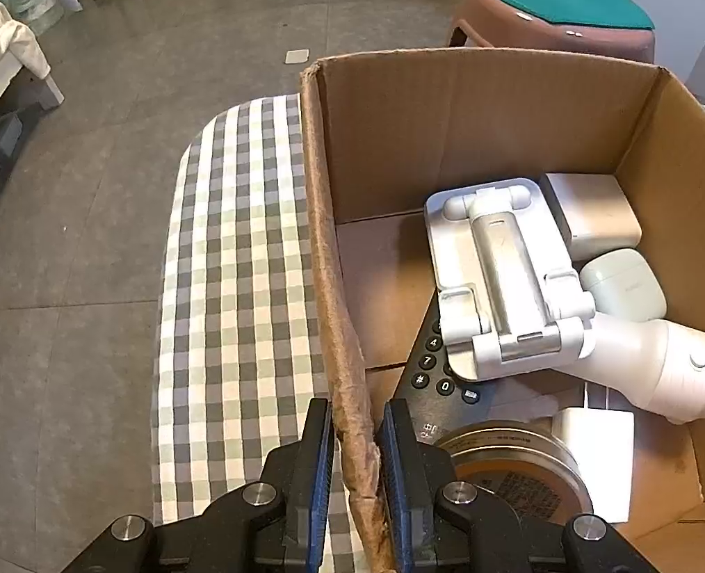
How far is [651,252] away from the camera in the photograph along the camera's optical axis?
0.647 ft

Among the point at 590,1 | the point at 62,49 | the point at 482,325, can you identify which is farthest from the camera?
the point at 62,49

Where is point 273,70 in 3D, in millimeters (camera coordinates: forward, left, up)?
(1154, 236, 649)

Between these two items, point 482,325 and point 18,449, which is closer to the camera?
point 482,325

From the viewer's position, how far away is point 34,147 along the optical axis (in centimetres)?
112.2

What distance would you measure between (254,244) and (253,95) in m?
1.018

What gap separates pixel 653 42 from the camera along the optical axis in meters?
0.487

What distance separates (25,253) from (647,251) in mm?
1269

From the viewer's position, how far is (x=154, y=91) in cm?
116.7

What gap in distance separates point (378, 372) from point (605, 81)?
0.181 meters

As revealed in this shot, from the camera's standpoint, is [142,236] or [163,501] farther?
[142,236]

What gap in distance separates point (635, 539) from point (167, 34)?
1.861m

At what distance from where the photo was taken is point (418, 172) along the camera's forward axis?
210mm

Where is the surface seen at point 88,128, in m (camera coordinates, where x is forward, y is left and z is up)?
(1.121, 0.847, 0.518)

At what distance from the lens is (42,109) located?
1213 mm

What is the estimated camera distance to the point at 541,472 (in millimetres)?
117

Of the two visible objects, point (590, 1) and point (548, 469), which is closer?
point (548, 469)

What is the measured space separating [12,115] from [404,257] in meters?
1.679

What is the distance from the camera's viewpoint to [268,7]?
138.0cm

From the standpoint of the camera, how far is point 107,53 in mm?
1359

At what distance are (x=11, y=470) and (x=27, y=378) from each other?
21.8 cm

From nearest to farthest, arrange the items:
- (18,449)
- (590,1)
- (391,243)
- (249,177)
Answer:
(391,243) < (249,177) < (590,1) < (18,449)

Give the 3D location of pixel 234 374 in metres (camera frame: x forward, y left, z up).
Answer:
(0.210, 0.060, -0.045)
